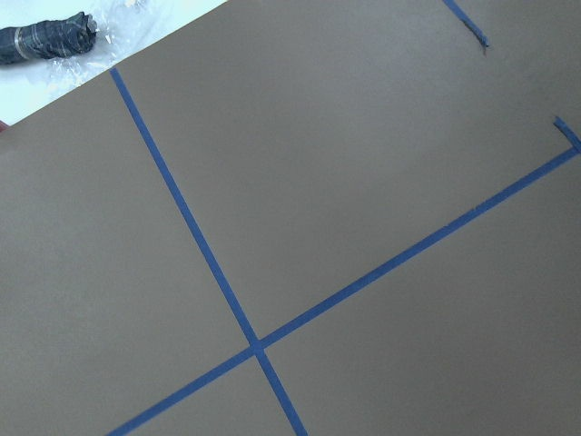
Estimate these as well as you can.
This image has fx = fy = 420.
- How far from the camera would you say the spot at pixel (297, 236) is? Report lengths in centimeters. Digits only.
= 46.2
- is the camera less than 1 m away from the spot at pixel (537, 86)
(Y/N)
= Y
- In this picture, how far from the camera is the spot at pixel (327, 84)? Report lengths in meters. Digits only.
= 0.508
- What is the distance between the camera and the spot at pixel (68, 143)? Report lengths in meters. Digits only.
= 0.531
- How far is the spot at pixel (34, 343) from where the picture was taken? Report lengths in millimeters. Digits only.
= 465
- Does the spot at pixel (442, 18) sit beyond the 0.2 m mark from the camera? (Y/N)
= Y
